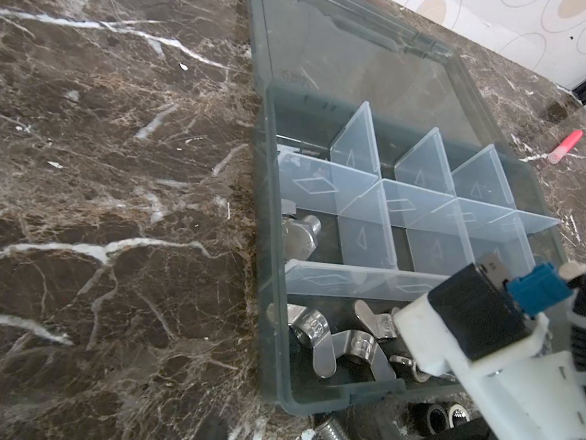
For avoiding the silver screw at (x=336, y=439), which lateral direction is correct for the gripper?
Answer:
left
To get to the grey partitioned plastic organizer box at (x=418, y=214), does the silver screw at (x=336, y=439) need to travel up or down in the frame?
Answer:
up
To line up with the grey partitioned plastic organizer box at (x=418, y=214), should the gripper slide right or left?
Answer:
right
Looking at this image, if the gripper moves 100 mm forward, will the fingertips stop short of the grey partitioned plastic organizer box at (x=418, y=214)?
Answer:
yes
